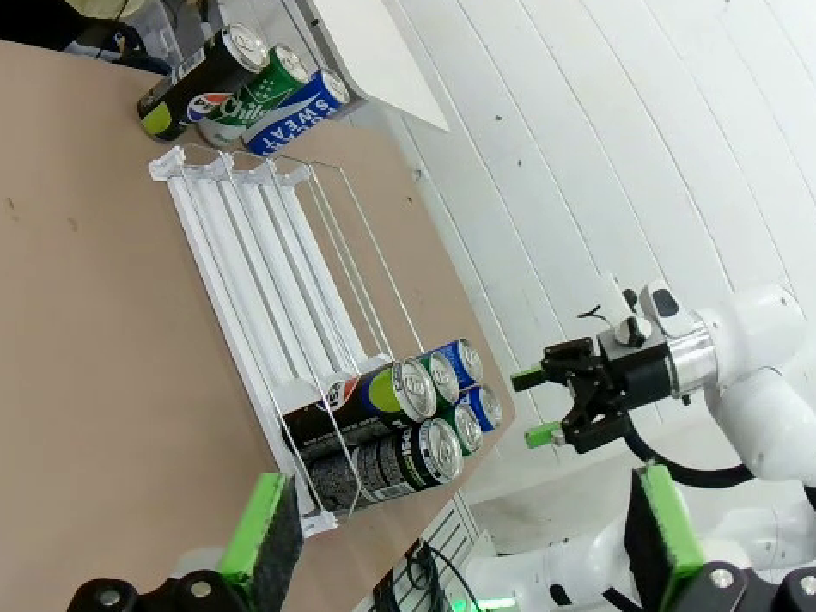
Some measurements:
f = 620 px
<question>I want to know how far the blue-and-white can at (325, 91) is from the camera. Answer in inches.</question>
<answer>approx. 26.4 inches</answer>
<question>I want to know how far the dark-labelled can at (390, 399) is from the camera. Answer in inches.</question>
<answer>approx. 19.4 inches</answer>
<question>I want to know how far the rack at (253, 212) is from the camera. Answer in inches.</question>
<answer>approx. 26.5 inches</answer>
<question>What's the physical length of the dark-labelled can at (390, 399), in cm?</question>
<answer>approx. 13.5 centimetres</answer>
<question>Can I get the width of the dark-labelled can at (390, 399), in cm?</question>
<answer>approx. 5.4 centimetres</answer>
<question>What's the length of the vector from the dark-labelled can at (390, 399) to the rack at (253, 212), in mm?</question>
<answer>approx. 288 millimetres</answer>
